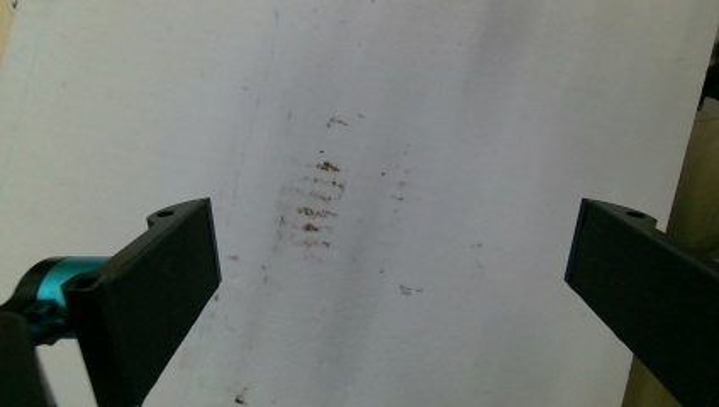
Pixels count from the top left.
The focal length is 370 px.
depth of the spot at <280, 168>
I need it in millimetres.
Approximately 267 millimetres.
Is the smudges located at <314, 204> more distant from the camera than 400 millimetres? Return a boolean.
False
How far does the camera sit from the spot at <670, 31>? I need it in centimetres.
Approximately 25.5 centimetres.
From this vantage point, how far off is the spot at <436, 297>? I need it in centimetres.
Approximately 25.9 centimetres.
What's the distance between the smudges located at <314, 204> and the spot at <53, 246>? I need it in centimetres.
Approximately 20.1 centimetres.
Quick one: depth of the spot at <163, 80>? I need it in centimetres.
Approximately 27.4 centimetres.
